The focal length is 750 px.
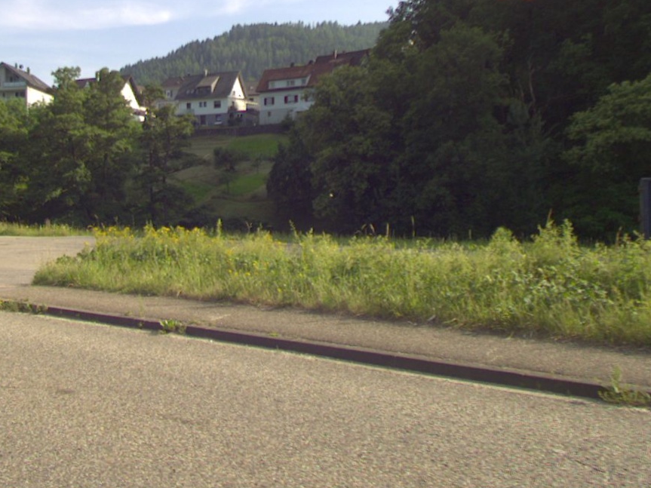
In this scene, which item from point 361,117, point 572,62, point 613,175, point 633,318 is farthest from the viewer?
point 361,117

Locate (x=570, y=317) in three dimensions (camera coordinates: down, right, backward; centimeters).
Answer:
(61, 211, -732)

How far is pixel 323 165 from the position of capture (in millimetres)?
78429

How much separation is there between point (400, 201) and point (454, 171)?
26.2ft

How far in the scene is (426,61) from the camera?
263 feet

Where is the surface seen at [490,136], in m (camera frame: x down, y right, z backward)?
(-11.19, 16.90, -83.36)

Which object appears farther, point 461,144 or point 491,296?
point 461,144

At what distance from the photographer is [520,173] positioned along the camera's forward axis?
242 ft

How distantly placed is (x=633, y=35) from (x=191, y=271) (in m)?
70.8

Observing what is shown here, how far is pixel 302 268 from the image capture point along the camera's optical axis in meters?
9.60

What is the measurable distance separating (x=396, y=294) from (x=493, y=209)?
67.2 m

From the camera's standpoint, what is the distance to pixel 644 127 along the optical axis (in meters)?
68.5

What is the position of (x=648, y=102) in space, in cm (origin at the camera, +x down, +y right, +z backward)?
(-1111, 2507, -6505)

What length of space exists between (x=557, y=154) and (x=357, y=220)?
2004 cm

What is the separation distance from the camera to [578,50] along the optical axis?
74.3 m

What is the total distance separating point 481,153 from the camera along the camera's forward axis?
234ft

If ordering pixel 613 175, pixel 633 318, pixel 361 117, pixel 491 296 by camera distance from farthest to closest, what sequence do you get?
pixel 361 117
pixel 613 175
pixel 491 296
pixel 633 318

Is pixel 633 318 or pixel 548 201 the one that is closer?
pixel 633 318

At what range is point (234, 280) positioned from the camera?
9315mm

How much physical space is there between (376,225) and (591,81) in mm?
23132

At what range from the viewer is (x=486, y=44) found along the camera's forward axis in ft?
235

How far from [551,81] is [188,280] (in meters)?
79.2

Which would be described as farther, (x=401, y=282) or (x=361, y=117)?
(x=361, y=117)
